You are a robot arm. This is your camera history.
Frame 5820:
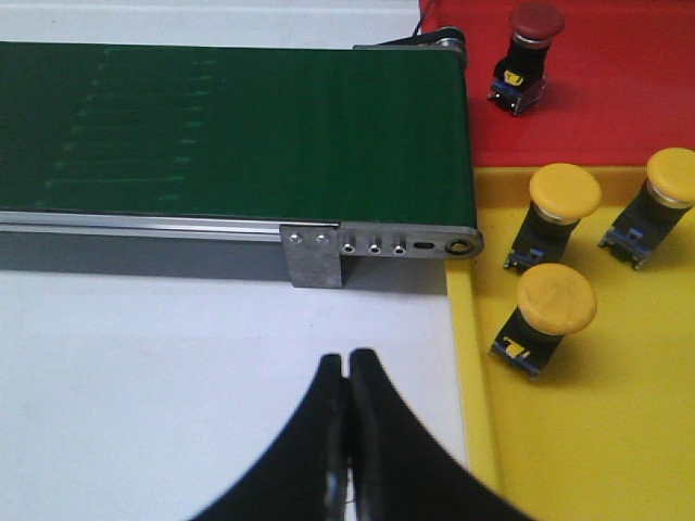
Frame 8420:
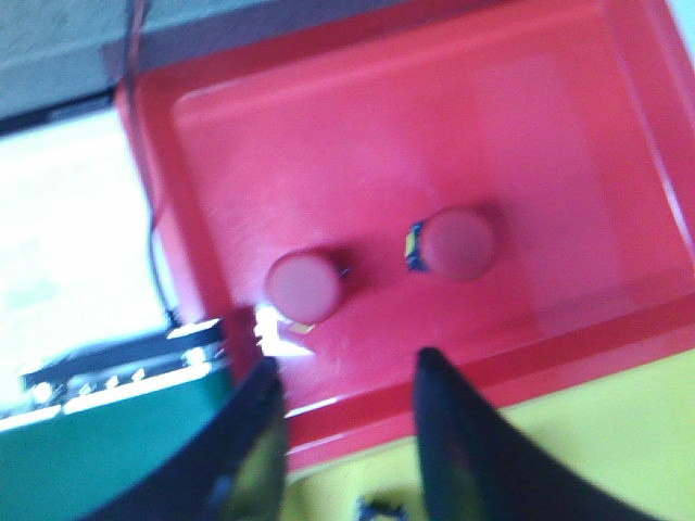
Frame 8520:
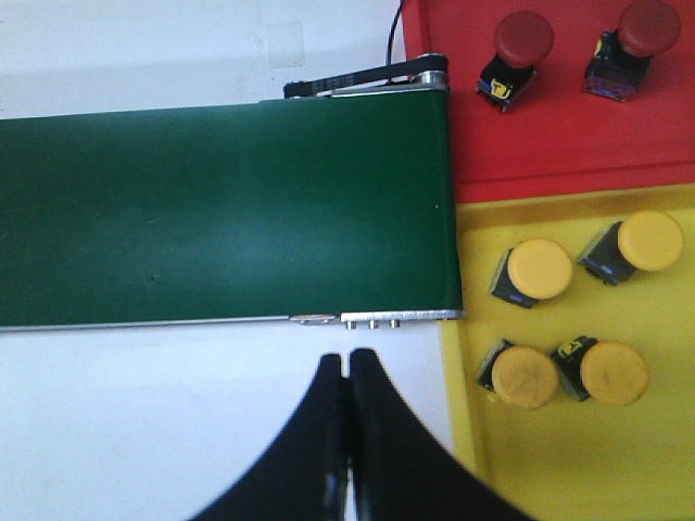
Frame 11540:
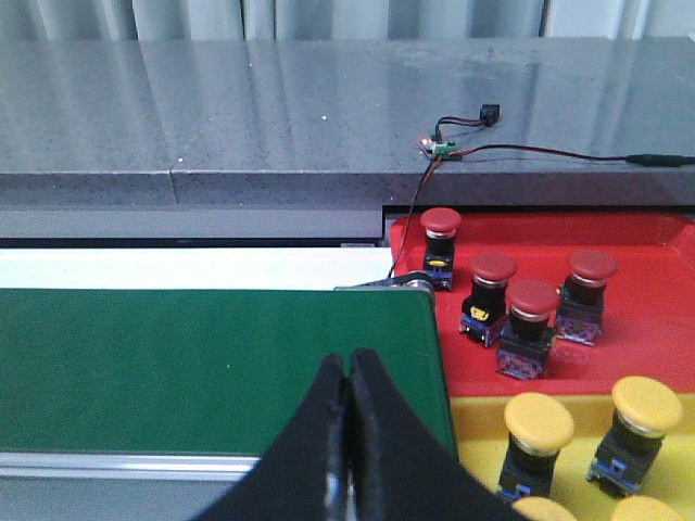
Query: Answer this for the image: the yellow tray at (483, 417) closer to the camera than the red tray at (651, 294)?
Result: yes
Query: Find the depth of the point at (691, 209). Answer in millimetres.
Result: About 577 mm.
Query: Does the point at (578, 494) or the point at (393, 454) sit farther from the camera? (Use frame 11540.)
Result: The point at (578, 494) is deeper.
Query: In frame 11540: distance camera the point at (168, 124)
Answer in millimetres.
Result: 662 mm from the camera.
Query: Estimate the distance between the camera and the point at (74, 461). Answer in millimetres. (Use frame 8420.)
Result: Roughly 259 mm from the viewpoint.
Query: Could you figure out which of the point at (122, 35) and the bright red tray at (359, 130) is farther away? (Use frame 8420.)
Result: The bright red tray at (359, 130) lies farther out.
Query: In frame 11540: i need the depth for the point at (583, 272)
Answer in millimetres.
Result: Approximately 426 mm.
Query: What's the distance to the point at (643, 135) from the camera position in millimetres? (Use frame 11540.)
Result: Somewhere near 615 mm.
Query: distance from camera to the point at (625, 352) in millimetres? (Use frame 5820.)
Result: It's roughly 326 mm from the lens.
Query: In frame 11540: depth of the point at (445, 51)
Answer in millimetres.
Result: The depth is 951 mm.
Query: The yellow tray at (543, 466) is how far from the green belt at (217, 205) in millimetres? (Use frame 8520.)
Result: About 287 mm.
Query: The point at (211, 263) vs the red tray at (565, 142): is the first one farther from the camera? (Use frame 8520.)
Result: no
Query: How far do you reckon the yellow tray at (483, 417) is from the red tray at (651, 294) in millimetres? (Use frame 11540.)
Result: It's about 251 mm.
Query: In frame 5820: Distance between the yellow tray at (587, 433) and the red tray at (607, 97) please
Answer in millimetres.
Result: It comes to 279 mm.
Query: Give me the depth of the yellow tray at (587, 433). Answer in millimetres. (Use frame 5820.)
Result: Roughly 301 mm.
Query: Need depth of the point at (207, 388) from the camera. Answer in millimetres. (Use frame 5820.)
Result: About 323 mm from the camera.
